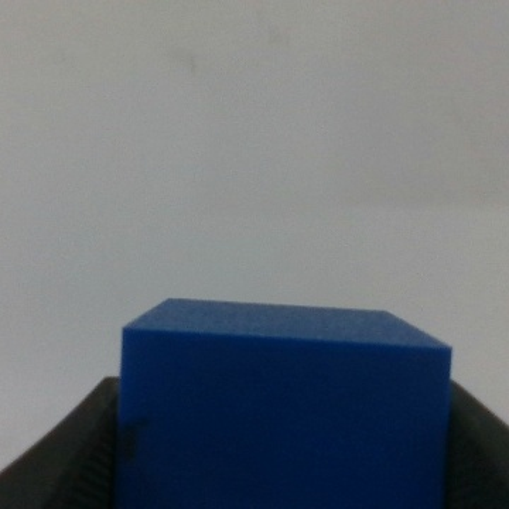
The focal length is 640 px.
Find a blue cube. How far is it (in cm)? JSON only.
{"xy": [283, 403], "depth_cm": 9.9}
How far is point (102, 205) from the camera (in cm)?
22.6
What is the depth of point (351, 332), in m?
0.110
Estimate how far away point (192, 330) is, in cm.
10.0
